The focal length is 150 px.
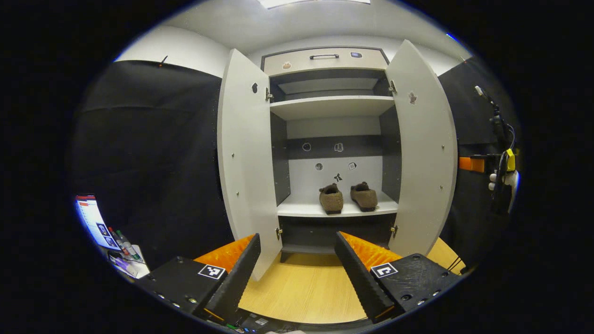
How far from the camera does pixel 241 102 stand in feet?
1.126

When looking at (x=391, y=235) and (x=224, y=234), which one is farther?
(x=224, y=234)

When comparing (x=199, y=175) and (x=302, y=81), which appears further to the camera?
(x=199, y=175)

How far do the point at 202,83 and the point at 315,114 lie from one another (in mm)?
877

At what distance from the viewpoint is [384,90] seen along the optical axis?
48.7cm

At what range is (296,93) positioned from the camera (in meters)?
0.736

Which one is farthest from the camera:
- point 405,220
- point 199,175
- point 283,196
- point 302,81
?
point 199,175

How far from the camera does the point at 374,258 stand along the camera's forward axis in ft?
0.276

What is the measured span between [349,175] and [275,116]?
0.496m

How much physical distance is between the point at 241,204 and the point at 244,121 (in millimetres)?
238

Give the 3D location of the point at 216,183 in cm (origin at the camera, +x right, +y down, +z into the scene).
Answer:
(-59.8, 13.6, 99.4)

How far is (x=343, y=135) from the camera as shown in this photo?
74.1 centimetres

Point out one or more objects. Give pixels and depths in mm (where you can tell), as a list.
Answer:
- light wooden bench (302, 292)
- tall white two-door shoe cabinet (332, 99): 470 mm

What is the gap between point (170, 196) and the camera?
2.108 feet

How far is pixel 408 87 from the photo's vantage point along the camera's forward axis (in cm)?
29.6

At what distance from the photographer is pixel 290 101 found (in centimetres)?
50.3

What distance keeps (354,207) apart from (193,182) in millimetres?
947

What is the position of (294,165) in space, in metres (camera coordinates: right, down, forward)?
(-0.014, -0.009, 0.805)
